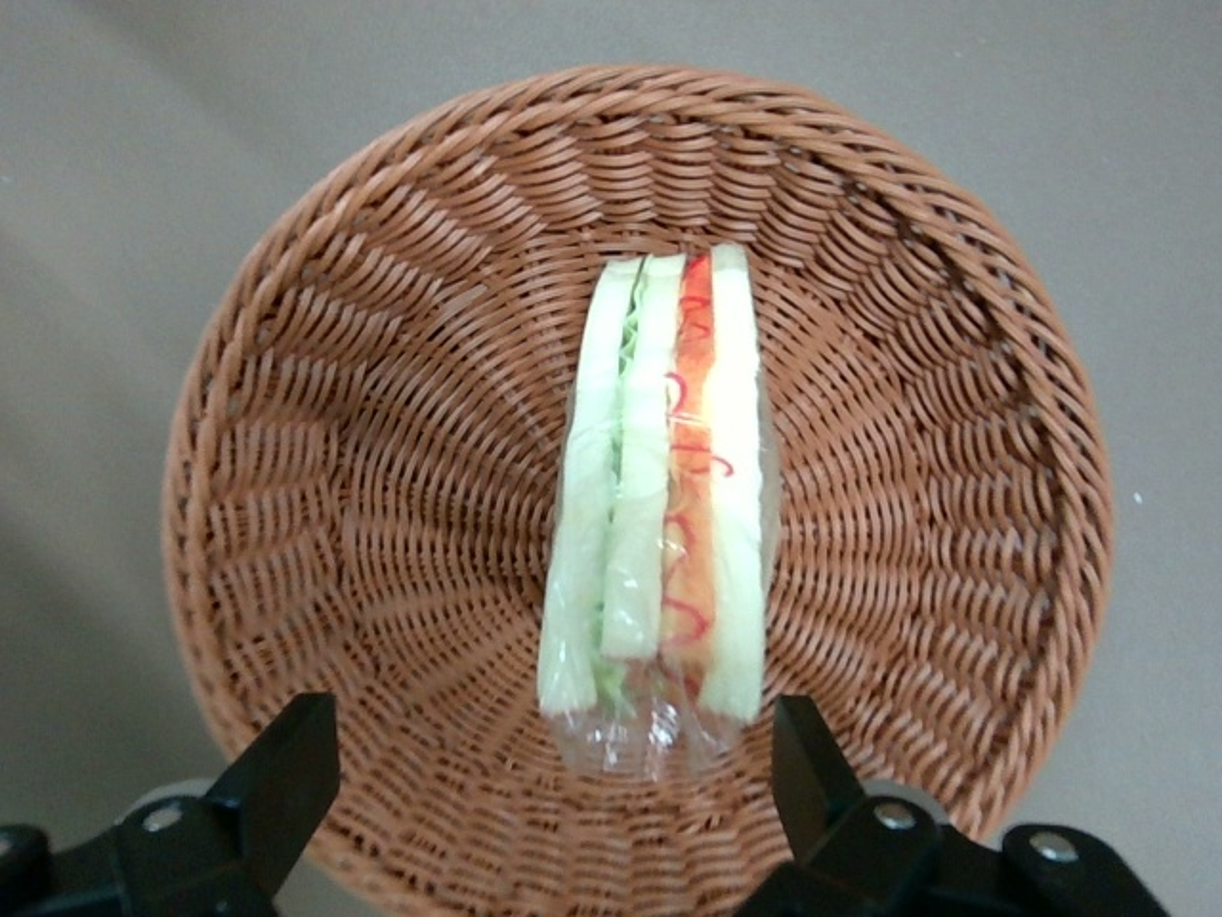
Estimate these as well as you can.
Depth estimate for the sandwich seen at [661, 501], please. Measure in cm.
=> Approximately 18 cm.
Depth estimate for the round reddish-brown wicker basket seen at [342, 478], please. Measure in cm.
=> Approximately 27 cm.
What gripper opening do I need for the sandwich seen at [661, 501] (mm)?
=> Approximately 50 mm.
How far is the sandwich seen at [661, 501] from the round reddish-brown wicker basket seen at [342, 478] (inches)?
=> Approximately 6 in.
